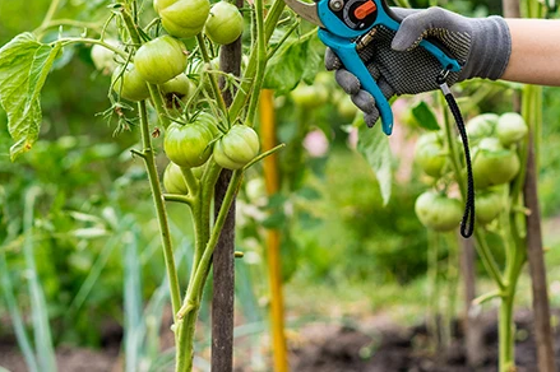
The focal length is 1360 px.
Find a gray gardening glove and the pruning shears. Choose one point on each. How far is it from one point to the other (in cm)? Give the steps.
Gray gardening glove: pixel (420, 64), depth ≈ 141.4 cm
Pruning shears: pixel (351, 24), depth ≈ 132.5 cm
Difference across the image ≈ 9.3 cm
Depth difference = 141.4 - 132.5 = 8.9 cm
Total distance = √(difference across the image² + depth difference²) = √(9.3² + 8.9²) = 12.9 cm
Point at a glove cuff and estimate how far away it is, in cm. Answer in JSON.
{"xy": [489, 49], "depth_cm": 143.2}
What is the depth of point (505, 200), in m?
1.775
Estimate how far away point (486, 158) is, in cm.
165.8
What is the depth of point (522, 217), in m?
1.791
